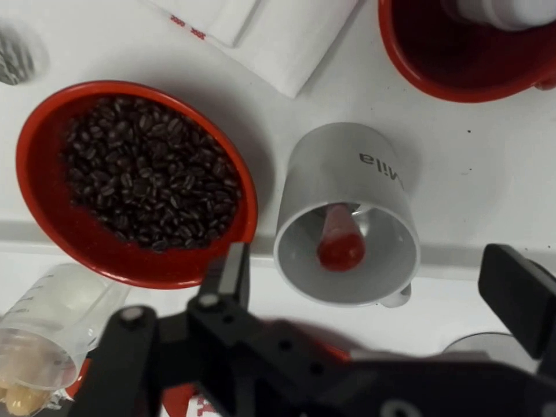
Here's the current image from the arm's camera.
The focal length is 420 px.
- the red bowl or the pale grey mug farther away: red bowl
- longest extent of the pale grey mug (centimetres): 12.0
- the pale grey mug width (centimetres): 7.5
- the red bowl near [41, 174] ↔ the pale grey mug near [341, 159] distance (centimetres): 20.8
